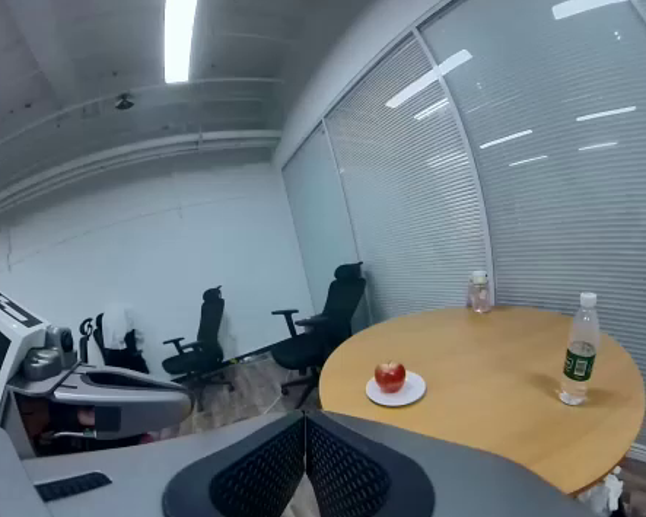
Prompt: Estimate depth: the point at (309, 309).
Response: 2.65 m

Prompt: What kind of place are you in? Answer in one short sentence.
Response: You are in an office-like room with white walls and glass partitions.

Prompt: What's the depth to the apple located at (390, 376)?
Response: 0.45 m

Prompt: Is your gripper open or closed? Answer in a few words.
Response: Closed, or nearly closed

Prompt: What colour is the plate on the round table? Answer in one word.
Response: White

Prompt: Please estimate how far the point at (425, 114) lies from the apple located at (390, 376).
Response: 1.37 m

